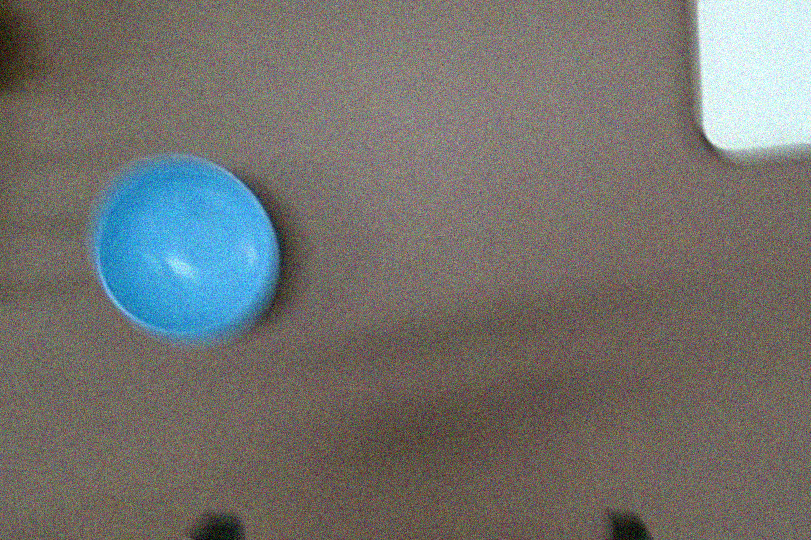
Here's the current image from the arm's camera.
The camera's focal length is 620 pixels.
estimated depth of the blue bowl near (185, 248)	49.5 centimetres
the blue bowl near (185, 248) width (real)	13.0 centimetres
